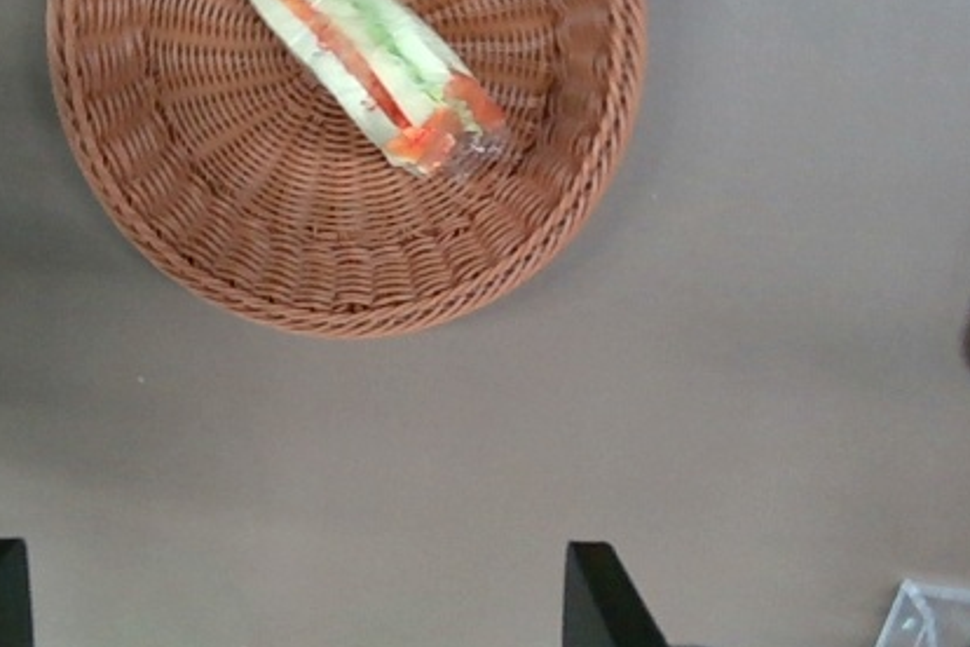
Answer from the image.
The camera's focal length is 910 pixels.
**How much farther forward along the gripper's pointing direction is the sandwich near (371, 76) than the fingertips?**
approx. 24.5 cm

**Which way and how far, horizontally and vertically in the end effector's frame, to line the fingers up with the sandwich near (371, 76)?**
right by 1.3 cm, then up by 9.3 cm

